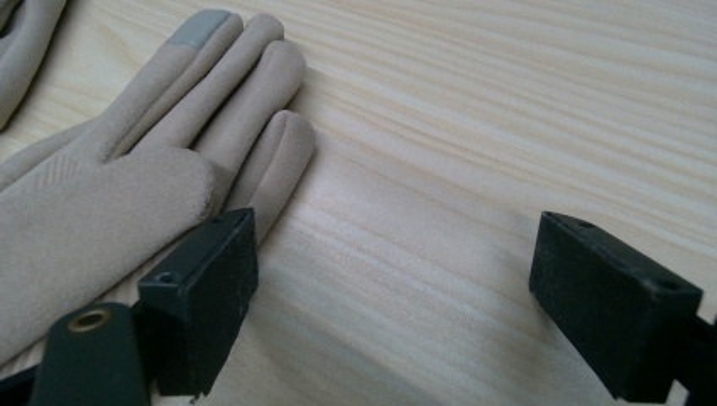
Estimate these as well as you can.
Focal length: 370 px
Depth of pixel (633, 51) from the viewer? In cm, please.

14.7cm

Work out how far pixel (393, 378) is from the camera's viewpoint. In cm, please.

9.3cm

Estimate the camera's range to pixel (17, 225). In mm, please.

96mm

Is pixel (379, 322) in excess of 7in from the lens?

no

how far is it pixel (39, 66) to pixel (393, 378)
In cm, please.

17.8cm

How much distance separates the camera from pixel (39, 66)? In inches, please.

5.8in

